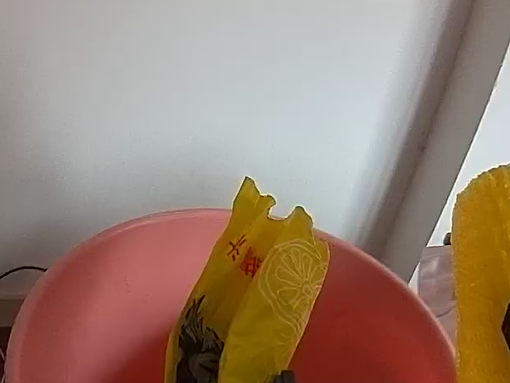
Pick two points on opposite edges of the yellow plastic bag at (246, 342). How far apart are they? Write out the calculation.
True size ≈ 3.3 cm
Endpoints: (181, 316), (290, 359)
Apparent size = √((290 − 181)² + (359 − 316)²) = 117 px
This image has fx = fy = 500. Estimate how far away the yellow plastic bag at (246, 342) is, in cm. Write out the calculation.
Depth = focal length × true size / apparent size = 500 × 3.3 / 117 = 14.1 cm
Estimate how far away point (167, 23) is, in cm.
57.0
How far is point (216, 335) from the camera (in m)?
0.136
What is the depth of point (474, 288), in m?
0.140
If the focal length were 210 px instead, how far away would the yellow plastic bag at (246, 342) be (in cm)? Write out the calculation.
Depth = focal length × true size / apparent size = 210 × 3.3 / 117 = 5.9 cm
